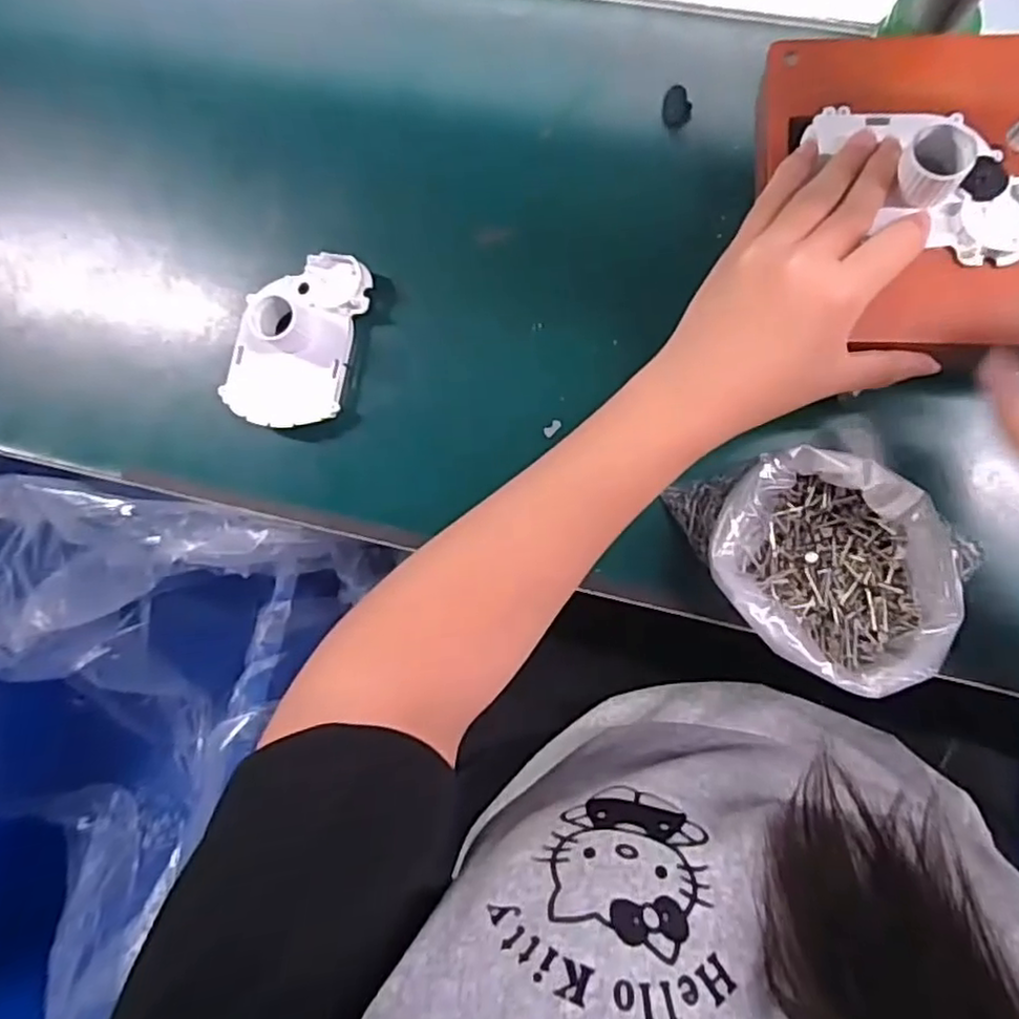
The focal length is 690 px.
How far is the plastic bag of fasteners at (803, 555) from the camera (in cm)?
33.4
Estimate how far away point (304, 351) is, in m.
0.38
